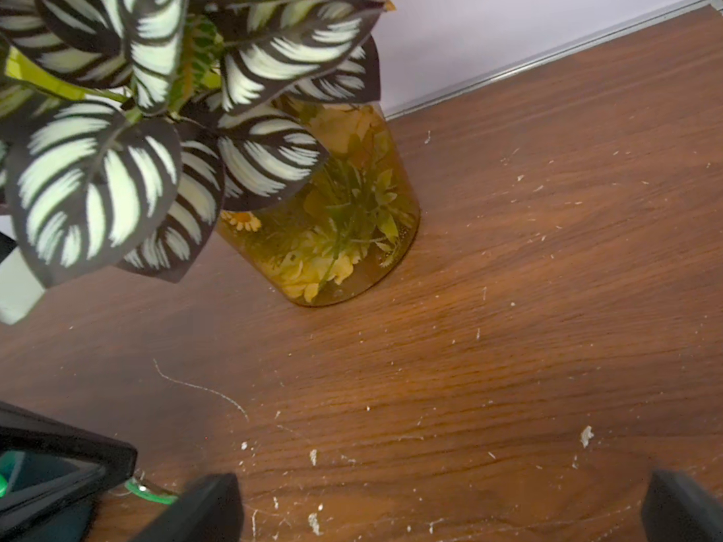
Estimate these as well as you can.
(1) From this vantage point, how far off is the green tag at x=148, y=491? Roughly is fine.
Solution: Around 14 inches.
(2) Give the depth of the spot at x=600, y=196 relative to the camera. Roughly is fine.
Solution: Around 12 inches.
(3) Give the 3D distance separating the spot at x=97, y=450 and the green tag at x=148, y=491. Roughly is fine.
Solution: Around 4 inches.
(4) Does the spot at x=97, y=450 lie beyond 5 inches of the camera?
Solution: Yes.
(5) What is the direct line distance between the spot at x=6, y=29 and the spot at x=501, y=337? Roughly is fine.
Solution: Around 10 inches.
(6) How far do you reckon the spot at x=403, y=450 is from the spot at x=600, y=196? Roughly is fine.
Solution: Around 9 inches.
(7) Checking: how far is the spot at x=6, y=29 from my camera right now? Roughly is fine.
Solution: Around 6 inches.
